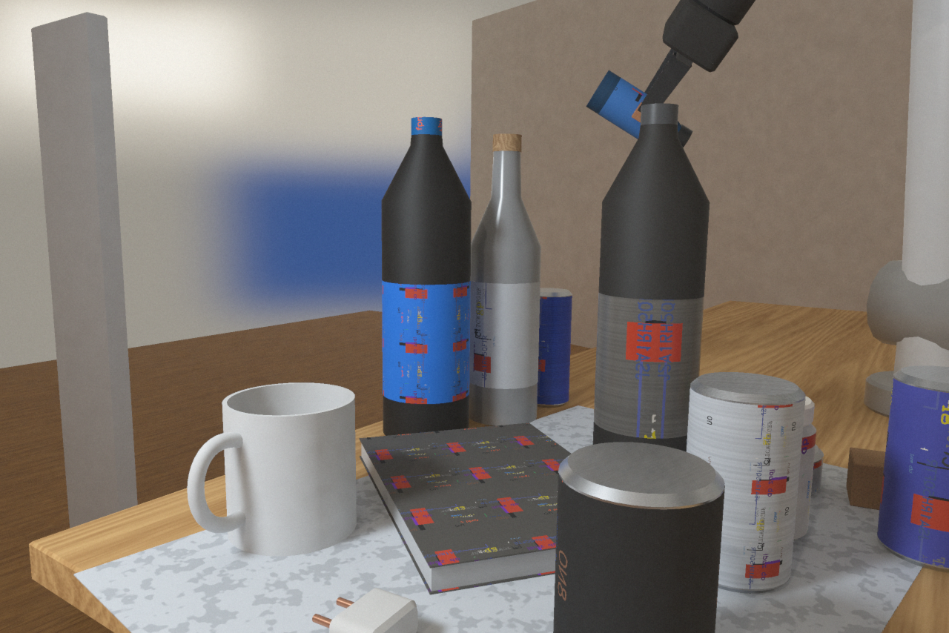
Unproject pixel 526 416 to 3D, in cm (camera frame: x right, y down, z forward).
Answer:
(5.5, 10.6, 75.5)

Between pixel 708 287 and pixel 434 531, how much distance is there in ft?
13.501

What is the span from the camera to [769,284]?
3997 millimetres

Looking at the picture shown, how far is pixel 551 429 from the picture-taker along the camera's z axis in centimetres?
73.8

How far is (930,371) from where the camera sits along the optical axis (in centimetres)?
47.2

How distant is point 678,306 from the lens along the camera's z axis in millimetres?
571

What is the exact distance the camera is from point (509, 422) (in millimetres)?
747

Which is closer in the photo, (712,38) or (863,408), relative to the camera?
(712,38)

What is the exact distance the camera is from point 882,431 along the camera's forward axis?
29.49 inches

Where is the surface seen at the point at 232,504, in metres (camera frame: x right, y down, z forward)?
(-0.161, 0.125, 0.473)

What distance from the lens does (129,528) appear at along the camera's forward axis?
0.503m

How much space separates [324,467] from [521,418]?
12.64 inches

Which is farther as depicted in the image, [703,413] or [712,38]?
[712,38]

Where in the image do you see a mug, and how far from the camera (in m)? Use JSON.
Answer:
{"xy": [282, 469], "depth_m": 0.455}

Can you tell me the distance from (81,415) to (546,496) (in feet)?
4.908

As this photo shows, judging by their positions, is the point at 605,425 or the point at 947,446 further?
the point at 605,425

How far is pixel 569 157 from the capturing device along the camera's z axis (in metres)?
5.113

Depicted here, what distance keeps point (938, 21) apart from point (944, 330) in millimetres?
317
